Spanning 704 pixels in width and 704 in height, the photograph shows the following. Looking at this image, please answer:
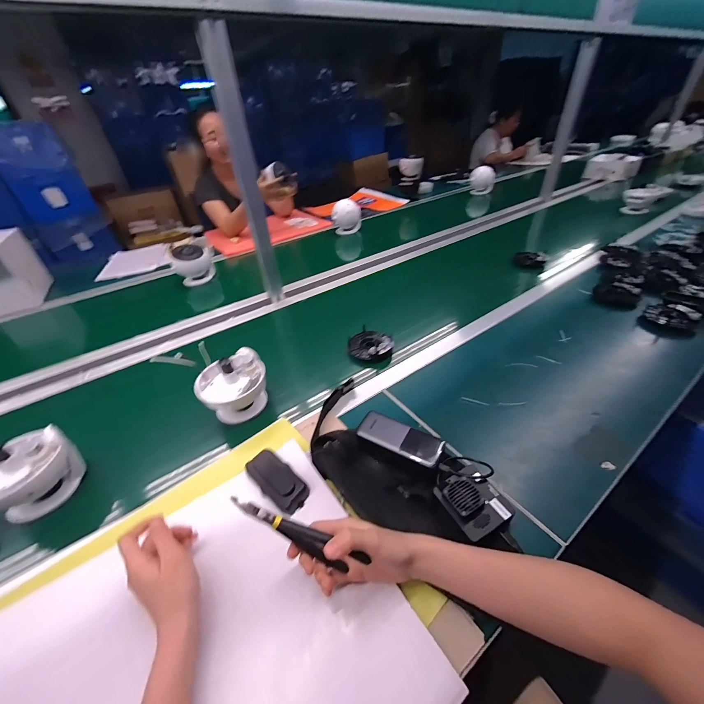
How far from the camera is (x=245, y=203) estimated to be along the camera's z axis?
765 millimetres

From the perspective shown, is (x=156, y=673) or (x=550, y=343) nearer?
(x=156, y=673)

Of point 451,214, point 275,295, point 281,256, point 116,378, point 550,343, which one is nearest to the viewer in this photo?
point 116,378

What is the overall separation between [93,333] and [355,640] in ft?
5.205

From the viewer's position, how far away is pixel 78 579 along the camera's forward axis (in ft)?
1.357

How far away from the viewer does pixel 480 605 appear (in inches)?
12.84

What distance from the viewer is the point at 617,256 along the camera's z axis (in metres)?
0.969

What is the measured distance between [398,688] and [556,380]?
1.698ft

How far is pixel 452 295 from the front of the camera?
1958 mm

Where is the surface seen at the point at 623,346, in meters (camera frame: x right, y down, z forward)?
(0.601, -0.012, 0.686)

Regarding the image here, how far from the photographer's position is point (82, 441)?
0.562 metres

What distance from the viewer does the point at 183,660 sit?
0.994ft

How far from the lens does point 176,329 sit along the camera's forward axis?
2.803ft

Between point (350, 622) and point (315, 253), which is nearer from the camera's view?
point (350, 622)

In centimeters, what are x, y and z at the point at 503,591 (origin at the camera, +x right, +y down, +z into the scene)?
(15.8, 24.9, 32.2)

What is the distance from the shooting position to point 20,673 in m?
0.345

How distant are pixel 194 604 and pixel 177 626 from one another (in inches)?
0.84

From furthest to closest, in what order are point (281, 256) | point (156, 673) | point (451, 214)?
point (451, 214)
point (281, 256)
point (156, 673)

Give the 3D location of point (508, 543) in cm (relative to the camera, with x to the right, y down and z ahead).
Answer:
(19.0, 23.4, 37.7)

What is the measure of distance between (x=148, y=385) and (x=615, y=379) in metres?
0.952

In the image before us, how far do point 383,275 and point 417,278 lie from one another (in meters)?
0.228

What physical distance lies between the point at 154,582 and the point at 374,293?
1.952m
